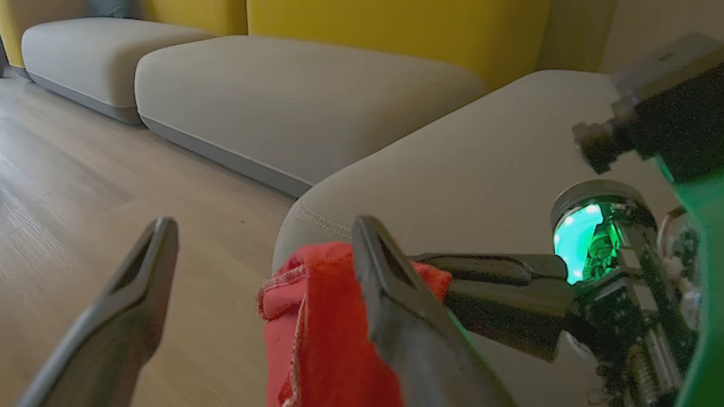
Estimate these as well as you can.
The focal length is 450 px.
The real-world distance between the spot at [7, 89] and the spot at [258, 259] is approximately 211 cm.
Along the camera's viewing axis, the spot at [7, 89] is 206 cm out.
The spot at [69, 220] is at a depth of 110 cm.
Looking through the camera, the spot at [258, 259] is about 104 cm away.
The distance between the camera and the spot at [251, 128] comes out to 121 cm.
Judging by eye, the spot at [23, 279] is 90 cm from the camera.
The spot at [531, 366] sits 46 cm from the camera.
